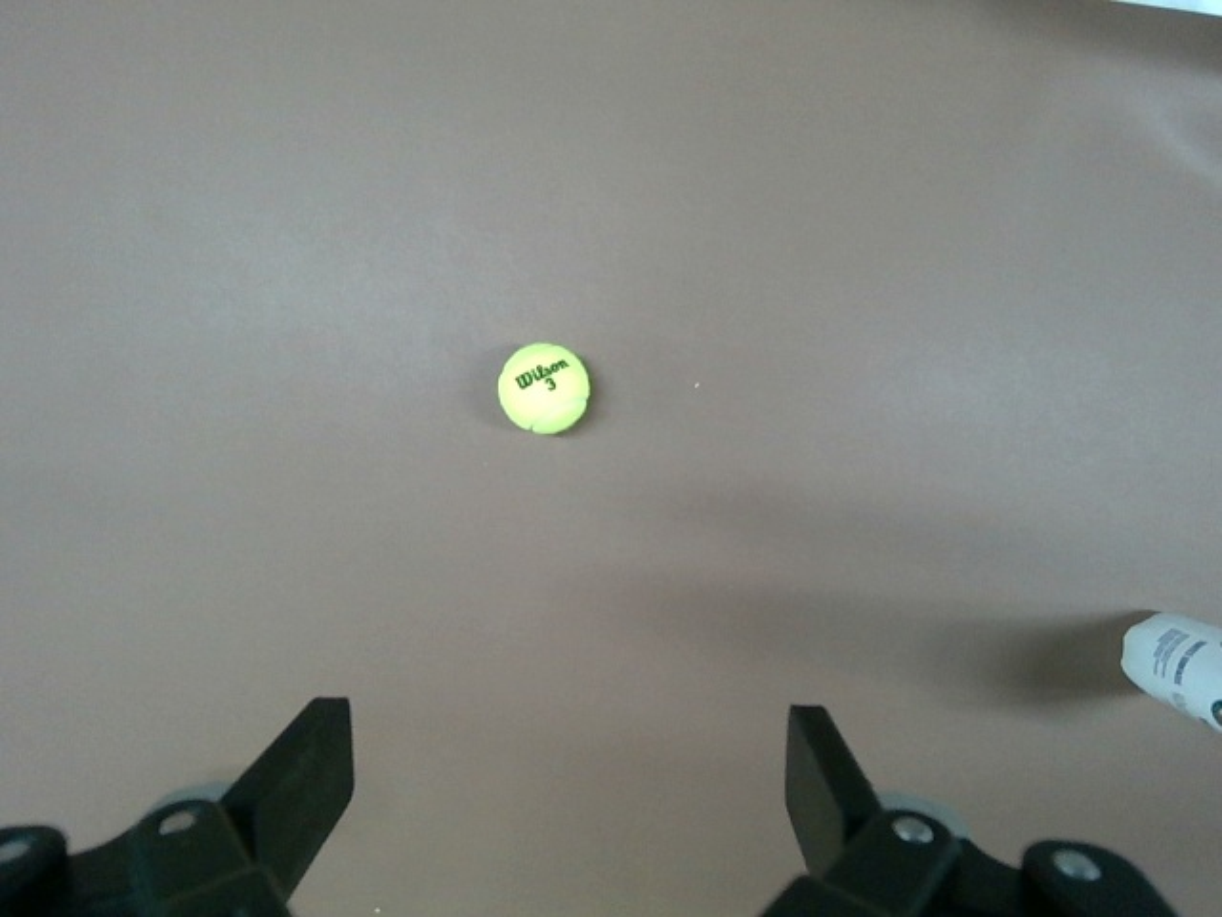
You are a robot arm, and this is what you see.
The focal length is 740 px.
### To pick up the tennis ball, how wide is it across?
7.0 centimeters

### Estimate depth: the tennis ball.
54.2 centimeters

